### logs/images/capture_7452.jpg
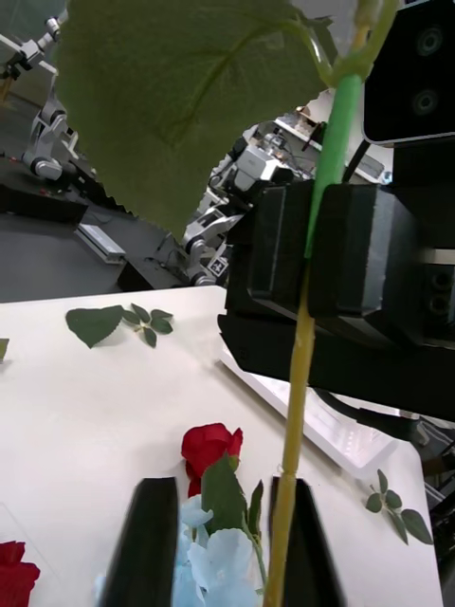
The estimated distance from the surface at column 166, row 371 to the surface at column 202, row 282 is 6.2 feet.
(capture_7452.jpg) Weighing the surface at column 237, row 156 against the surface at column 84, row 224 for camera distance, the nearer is the surface at column 237, row 156.
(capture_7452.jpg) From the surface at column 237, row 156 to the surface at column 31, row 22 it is 9.1 feet.
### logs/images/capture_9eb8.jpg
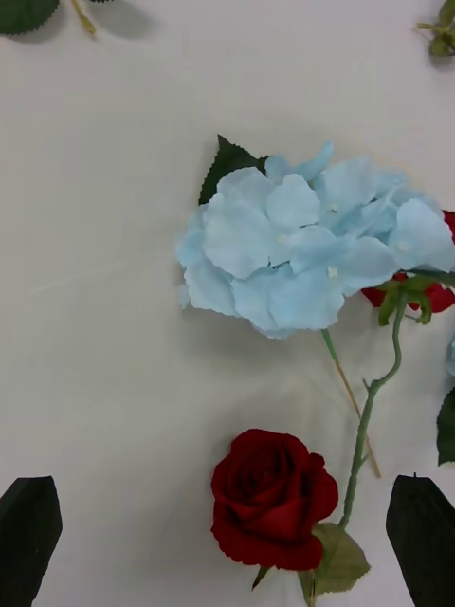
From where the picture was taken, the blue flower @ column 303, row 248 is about 0.6 feet away.
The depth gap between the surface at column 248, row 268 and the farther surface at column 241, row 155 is 0.3 feet.
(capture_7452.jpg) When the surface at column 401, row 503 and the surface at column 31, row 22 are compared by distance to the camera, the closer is the surface at column 401, row 503.
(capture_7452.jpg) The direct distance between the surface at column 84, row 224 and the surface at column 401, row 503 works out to 9.1 feet.
